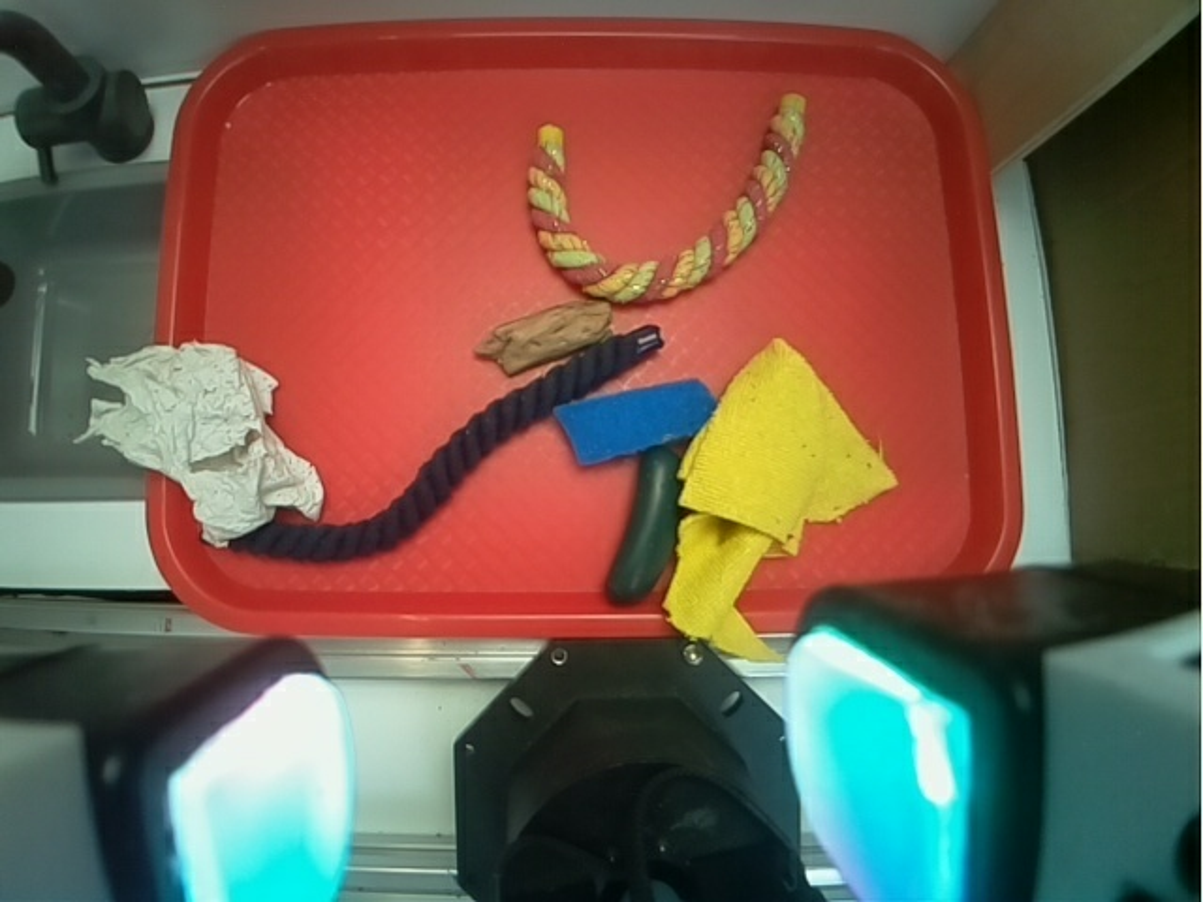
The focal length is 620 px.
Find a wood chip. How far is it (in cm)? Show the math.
Location: (546, 337)
Opposite edges: (486, 358), (613, 312)
Span in the image = sqrt((613 - 486)^2 + (358 - 312)^2) = 135 px
True span: about 6.4 cm
Distance = focal length * true span / span in the image = 620 * 6.4 / 135 = 29.4 cm
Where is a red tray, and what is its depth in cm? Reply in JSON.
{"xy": [358, 188], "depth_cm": 30.5}
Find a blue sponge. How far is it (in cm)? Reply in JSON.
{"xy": [636, 419], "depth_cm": 27.6}
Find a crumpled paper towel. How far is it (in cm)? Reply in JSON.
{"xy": [198, 436], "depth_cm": 26.3}
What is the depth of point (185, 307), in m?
0.290
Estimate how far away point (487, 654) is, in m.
0.285
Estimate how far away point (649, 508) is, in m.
0.271
